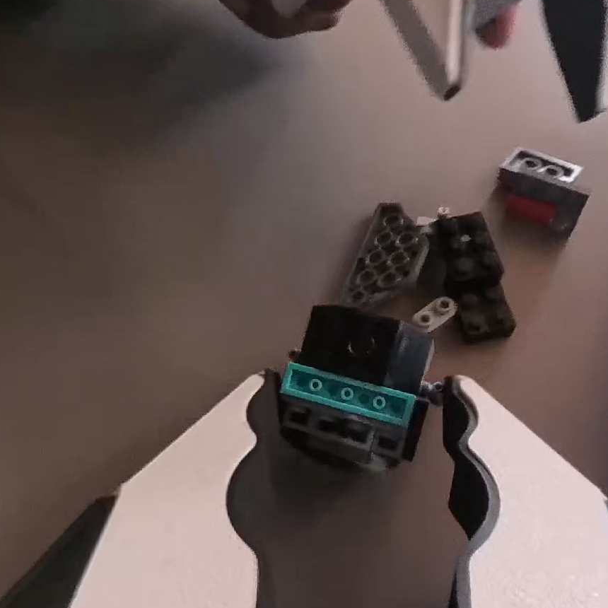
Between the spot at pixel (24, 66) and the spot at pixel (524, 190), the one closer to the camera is the spot at pixel (524, 190).
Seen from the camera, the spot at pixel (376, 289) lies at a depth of nineteen centimetres.
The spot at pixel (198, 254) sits twenty-one centimetres from the camera.
